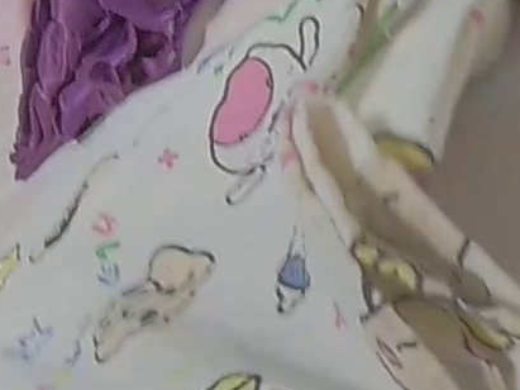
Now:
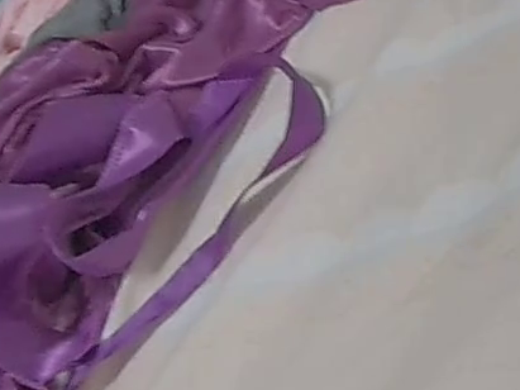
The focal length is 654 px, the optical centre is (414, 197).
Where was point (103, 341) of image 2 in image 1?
out of view
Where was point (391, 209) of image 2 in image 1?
out of view
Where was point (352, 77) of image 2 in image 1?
out of view
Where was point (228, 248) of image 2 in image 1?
out of view
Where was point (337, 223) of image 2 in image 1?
out of view
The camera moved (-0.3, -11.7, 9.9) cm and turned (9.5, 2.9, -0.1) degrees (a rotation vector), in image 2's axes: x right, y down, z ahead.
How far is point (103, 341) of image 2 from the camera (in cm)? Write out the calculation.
Match in image 1: out of view, so can't triangulate
Depth ≈ 25.8 cm
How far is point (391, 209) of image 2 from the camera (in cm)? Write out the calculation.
Match in image 1: out of view, so can't triangulate
Depth ≈ 20.6 cm
